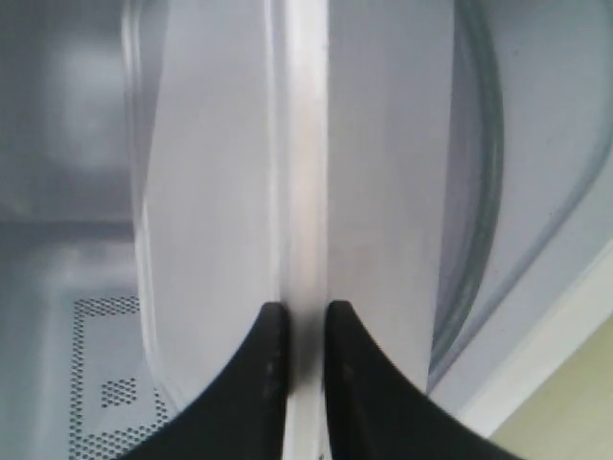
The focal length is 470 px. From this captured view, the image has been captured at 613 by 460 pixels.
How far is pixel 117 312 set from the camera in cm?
32.6

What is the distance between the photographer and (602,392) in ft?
0.549

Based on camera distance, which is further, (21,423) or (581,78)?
(21,423)

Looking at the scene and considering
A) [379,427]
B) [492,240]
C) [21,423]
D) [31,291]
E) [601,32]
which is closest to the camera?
[379,427]

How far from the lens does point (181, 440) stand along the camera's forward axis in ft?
0.206

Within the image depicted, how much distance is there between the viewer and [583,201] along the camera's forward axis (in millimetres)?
126

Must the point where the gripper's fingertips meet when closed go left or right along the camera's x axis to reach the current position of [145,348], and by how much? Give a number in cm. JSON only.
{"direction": "left", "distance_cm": 10.2}

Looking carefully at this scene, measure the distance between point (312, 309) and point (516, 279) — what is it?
2.89 inches

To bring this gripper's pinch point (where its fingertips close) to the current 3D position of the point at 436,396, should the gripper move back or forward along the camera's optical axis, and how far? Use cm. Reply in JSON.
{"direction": "forward", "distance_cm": 5.0}

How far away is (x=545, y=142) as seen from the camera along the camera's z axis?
0.136 m

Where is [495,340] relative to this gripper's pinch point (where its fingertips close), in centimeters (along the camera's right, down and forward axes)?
(6.0, 0.9, 2.7)

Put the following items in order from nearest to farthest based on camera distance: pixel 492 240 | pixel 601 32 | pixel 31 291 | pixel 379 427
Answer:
pixel 379 427 → pixel 601 32 → pixel 492 240 → pixel 31 291

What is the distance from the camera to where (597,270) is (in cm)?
12.4

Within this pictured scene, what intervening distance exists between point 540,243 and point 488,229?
0.020 metres

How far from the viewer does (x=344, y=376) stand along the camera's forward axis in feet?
0.280

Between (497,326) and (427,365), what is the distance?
3.3cm

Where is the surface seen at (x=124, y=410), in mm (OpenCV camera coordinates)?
(-104, 115, 274)

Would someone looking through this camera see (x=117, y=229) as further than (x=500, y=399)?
Yes

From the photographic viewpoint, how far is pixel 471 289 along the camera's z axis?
15.8 cm

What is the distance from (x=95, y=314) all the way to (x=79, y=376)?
0.048m

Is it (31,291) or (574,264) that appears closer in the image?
(574,264)

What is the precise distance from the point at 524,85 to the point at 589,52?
2.1cm

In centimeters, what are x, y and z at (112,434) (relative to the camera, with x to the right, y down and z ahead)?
(-10.7, 12.5, 26.4)

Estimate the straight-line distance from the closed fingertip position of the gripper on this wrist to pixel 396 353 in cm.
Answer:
5.7

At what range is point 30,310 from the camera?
30.2 centimetres

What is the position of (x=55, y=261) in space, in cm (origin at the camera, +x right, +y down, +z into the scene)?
(-17.3, 3.6, 33.0)
